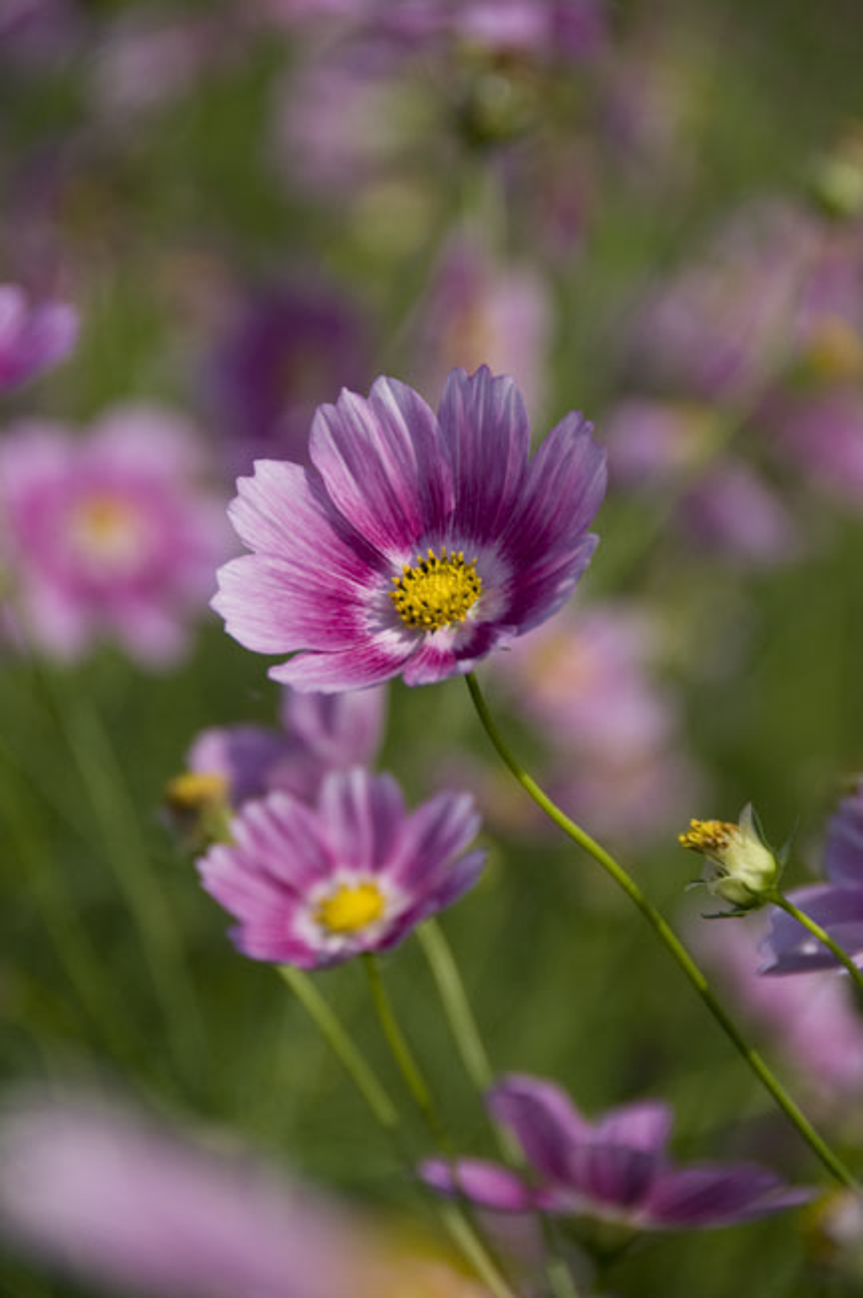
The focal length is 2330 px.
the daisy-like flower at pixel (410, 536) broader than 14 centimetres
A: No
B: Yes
A: No

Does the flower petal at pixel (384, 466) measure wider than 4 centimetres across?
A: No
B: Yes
A: No

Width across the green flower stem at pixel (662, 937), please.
0.2 centimetres

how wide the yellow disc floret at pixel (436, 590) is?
1.5 centimetres

